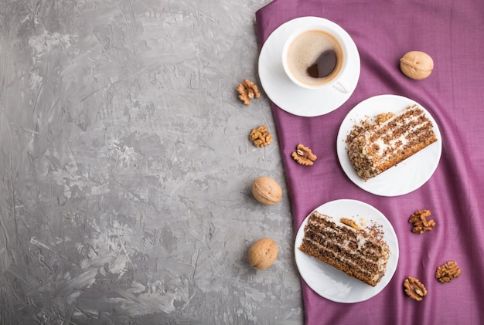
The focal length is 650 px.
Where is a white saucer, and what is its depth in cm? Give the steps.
Location: (403, 169)
Endpoints: (356, 105), (417, 187)
Size in the image = √((417 - 356)² + (187 - 105)²) = 102 px
Actual size ≈ 13.8 cm
Depth = focal length · actual size / size in the image = 650 · 13.8 / 102 = 87.9 cm
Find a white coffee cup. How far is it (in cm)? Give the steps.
Location: (313, 52)
Endpoints: (292, 32), (347, 92)
Size in the image = √((347 - 292)² + (92 - 32)²) = 81 px
Actual size ≈ 10.8 cm
Depth = focal length · actual size / size in the image = 650 · 10.8 / 81 = 86.7 cm
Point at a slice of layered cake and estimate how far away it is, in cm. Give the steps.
Location: (346, 247)
Endpoints: (305, 227), (386, 266)
Size in the image = √((386 - 305)² + (266 - 227)²) = 90 px
Actual size ≈ 12.0 cm
Depth = focal length · actual size / size in the image = 650 · 12.0 / 90 = 86.7 cm
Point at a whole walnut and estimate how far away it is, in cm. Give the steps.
Location: (263, 253)
Endpoints: (252, 266), (273, 240)
Size in the image = √((273 - 252)² + (266 - 240)²) = 33 px
Actual size ≈ 4.5 cm
Depth = focal length · actual size / size in the image = 650 · 4.5 / 33 = 88.6 cm
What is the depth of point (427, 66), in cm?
87.2
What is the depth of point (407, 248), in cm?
89.2
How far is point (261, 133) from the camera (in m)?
0.905
